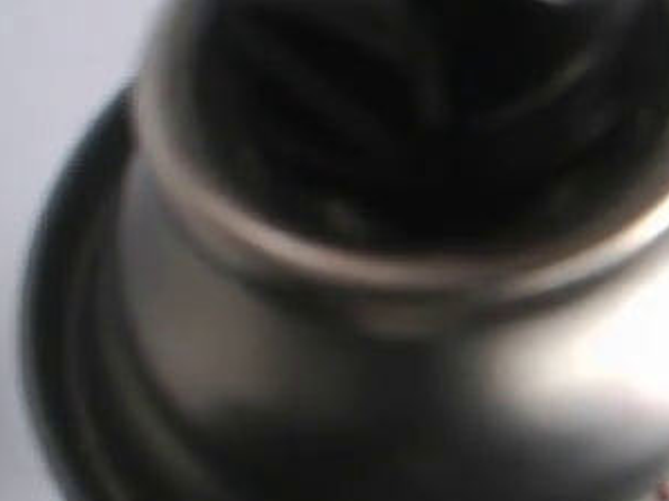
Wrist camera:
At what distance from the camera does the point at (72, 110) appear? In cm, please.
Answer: It's 23.4 cm away.
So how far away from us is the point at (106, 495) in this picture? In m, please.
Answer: Its depth is about 0.084 m.
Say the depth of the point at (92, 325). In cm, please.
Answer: Approximately 8.8 cm.
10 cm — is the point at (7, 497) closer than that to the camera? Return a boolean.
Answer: False
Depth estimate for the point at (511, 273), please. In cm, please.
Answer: About 7.0 cm from the camera.
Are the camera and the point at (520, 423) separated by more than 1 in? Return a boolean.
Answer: True
